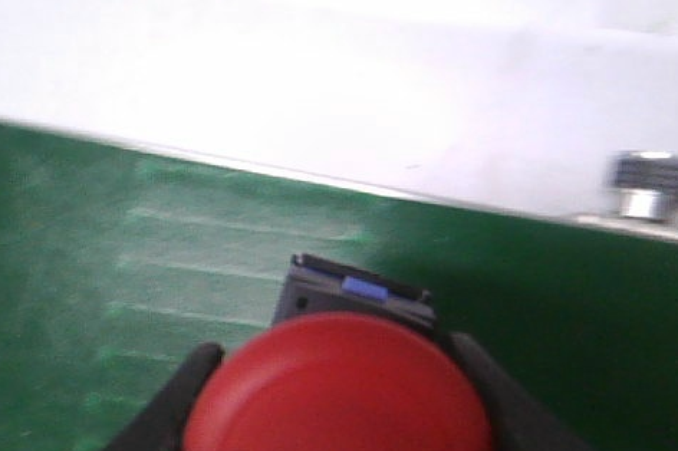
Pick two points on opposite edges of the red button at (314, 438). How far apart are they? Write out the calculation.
True span ≈ 3.6 cm
Opposite edges: (184, 438), (490, 438)
Apparent span = 490 - 184 = 306 px
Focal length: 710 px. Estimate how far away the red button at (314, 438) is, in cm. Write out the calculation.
Distance = focal length * true span / apparent span = 710 * 3.6 / 306 = 8.4 cm
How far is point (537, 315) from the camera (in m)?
0.20
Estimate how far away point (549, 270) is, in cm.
20.4
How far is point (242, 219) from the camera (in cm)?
22.0
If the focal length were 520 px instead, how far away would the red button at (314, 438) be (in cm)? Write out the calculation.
Distance = focal length * true span / apparent span = 520 * 3.6 / 306 = 6.1 cm
